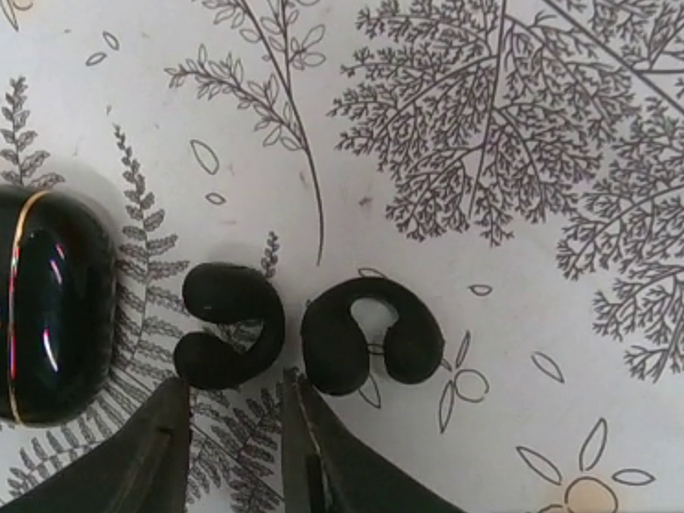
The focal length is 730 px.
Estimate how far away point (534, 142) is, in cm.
13.3
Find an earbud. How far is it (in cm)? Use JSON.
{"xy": [337, 355], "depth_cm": 14.4}
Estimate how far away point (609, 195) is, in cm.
13.0
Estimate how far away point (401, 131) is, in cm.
14.1
